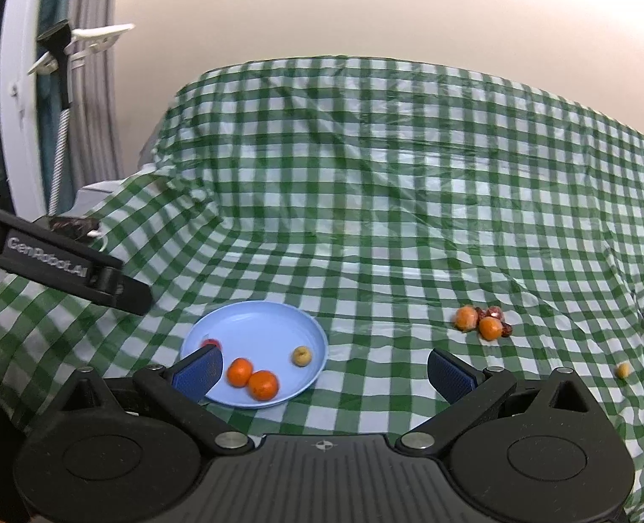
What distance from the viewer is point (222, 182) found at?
0.717m

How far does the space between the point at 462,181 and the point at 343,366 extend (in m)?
0.506

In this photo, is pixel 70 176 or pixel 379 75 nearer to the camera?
pixel 379 75

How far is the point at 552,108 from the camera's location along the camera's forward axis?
591 millimetres

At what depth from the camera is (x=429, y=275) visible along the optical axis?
60.5 centimetres

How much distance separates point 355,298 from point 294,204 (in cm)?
28.2

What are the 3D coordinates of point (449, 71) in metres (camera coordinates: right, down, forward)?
(0.305, -0.465, 0.620)

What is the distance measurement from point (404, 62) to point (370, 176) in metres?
0.308

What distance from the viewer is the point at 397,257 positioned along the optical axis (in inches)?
25.75

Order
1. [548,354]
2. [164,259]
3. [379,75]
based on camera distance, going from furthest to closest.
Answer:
1. [379,75]
2. [164,259]
3. [548,354]

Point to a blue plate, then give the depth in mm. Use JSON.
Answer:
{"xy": [252, 321], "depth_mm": 477}

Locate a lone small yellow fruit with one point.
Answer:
(622, 371)

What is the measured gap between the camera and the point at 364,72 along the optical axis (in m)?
0.642

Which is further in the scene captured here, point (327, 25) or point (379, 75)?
point (327, 25)

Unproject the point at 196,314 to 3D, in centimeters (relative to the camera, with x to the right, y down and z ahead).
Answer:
(-20.8, 8.6, 48.9)

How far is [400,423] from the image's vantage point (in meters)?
0.324

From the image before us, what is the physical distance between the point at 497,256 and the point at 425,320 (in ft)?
0.919

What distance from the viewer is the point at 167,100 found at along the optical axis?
0.863 m

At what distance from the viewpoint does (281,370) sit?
39.7 centimetres
